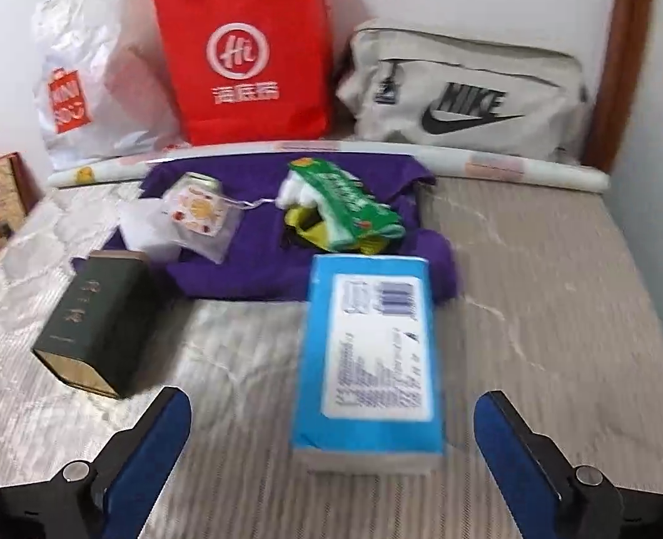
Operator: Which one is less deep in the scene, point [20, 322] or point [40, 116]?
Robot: point [20, 322]
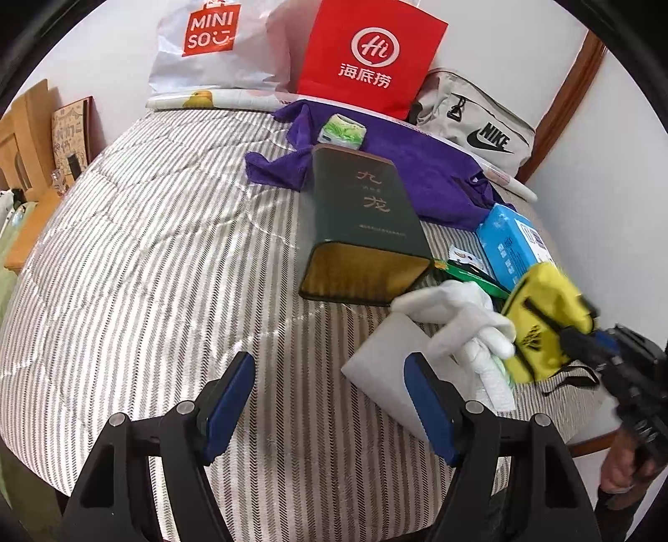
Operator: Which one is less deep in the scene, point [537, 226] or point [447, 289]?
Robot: point [447, 289]
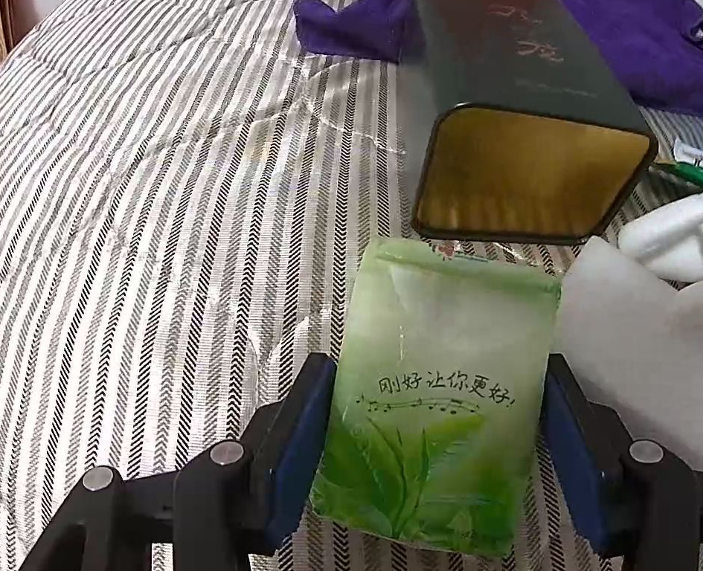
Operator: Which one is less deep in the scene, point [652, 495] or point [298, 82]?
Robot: point [652, 495]
